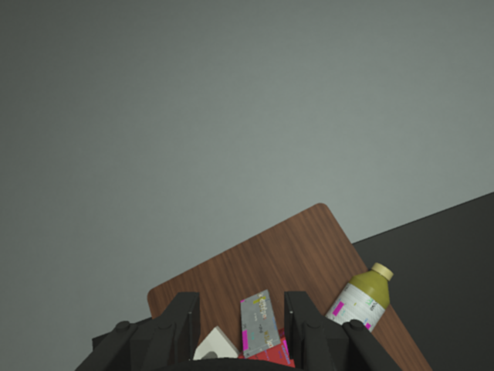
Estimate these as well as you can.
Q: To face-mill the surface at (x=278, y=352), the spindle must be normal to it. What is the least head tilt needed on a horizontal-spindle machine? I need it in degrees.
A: 90°
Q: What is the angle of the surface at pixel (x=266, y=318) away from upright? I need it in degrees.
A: 35°
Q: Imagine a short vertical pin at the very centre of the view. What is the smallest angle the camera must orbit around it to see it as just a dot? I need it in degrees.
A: 23°
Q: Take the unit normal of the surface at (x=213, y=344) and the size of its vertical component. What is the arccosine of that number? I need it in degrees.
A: 0°
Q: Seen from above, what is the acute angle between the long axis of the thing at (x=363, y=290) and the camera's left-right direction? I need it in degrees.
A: 50°
